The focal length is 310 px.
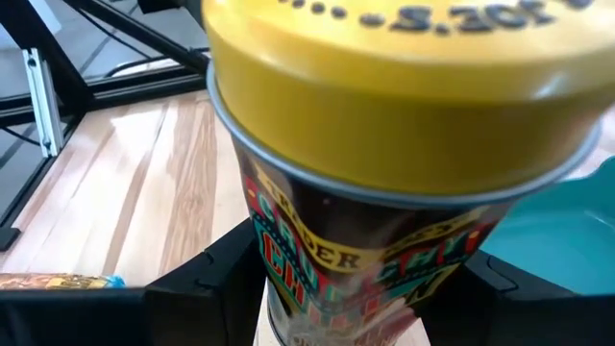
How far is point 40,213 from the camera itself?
350 mm

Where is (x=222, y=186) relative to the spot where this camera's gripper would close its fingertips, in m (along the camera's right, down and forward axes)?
(-0.106, -0.005, 0.237)

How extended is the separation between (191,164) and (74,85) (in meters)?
0.268

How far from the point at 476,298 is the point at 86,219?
38.7cm

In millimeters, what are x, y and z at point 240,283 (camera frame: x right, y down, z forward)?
(-16, 25, 73)

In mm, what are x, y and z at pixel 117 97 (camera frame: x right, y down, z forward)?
(-307, -125, 499)

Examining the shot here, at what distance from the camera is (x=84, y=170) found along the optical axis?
0.396 m

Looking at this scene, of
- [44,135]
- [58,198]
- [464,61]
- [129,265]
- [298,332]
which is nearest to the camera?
[464,61]

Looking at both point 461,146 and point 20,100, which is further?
point 20,100

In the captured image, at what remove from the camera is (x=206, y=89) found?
0.507 metres

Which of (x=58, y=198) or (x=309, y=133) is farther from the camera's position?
(x=58, y=198)

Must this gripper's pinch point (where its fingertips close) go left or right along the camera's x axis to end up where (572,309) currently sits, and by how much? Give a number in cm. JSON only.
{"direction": "right", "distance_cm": 2.8}

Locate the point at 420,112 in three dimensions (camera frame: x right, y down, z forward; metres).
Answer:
(0.013, -0.007, 0.037)

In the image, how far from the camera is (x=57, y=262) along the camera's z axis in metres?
0.300

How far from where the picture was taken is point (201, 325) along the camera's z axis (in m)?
0.053

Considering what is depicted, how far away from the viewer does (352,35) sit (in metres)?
0.038

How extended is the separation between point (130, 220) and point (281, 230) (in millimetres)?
324

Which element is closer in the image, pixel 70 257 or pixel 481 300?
pixel 481 300

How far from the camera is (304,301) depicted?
7.3cm

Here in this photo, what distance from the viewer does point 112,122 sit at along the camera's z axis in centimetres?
47.2

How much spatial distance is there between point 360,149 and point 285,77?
0.044 feet

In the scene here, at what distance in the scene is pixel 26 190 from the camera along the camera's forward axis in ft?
1.248

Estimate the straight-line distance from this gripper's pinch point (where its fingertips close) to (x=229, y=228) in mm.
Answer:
216

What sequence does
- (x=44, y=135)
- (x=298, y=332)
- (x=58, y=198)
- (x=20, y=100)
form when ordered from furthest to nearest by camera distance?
1. (x=20, y=100)
2. (x=44, y=135)
3. (x=58, y=198)
4. (x=298, y=332)

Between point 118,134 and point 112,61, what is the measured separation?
24.6 cm

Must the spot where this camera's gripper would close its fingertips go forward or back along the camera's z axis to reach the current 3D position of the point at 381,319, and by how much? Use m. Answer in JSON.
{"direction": "back", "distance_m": 0.036}

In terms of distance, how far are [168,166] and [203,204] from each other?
89 millimetres
